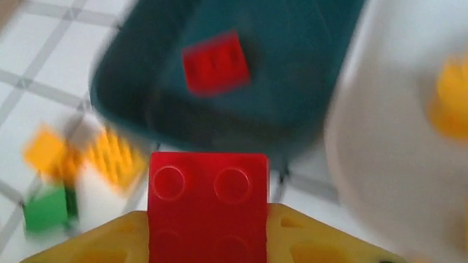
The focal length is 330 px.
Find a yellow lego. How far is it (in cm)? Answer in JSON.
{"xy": [451, 98], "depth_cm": 18.3}
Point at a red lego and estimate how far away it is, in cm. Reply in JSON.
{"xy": [208, 223], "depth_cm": 7.0}
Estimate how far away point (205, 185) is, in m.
0.07
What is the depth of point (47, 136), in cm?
27.5
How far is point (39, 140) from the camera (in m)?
0.28
